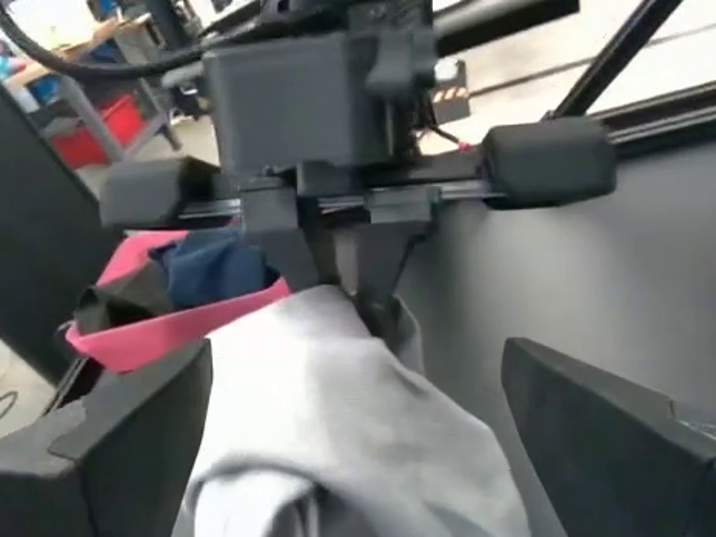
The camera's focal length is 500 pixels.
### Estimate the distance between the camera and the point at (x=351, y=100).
0.128 m.

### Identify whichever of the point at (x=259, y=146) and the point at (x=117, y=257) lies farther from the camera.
The point at (x=117, y=257).

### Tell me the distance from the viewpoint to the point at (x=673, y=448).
0.066 m.

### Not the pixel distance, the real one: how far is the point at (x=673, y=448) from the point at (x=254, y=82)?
0.117 m.

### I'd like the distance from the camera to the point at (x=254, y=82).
0.129 m.

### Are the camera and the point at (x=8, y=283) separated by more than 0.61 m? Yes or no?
Yes.

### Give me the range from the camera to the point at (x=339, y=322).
0.183 m.

